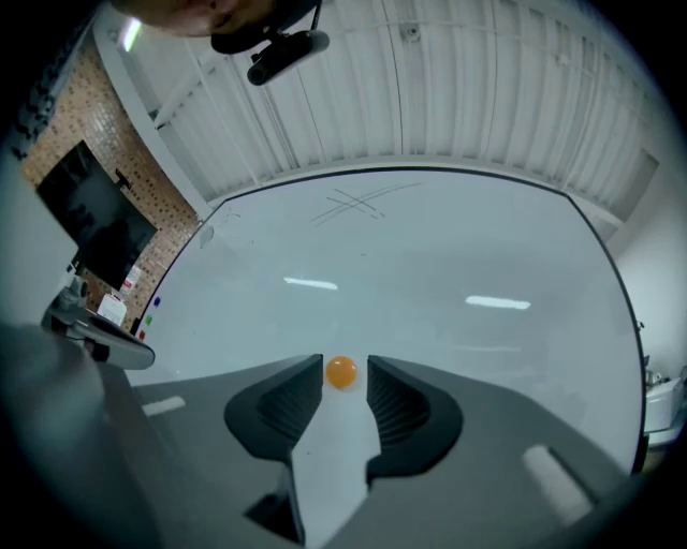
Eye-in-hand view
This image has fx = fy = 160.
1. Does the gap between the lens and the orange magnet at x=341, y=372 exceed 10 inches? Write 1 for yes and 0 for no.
0
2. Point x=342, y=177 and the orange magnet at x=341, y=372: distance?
16.7 inches.
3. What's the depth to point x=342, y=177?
15.2 inches.
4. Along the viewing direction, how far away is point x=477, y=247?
7.3 inches.
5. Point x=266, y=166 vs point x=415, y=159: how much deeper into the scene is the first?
15.1 inches.
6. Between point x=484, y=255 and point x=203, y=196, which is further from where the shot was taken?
Point x=203, y=196.
